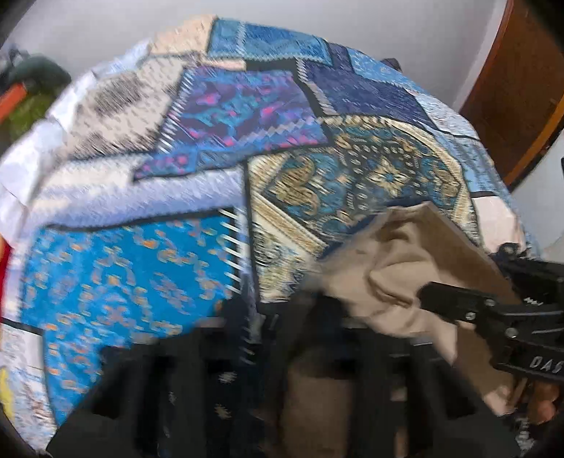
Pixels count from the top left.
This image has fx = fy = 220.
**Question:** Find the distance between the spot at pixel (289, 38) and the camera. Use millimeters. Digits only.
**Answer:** 360

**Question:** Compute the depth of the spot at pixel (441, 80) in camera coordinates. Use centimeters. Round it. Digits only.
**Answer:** 117

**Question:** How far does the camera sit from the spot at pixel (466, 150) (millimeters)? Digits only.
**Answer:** 251

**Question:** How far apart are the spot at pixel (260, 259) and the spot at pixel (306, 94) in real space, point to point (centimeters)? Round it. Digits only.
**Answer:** 22

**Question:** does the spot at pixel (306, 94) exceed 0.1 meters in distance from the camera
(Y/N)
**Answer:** Y

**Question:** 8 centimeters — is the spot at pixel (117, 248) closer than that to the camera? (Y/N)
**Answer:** N

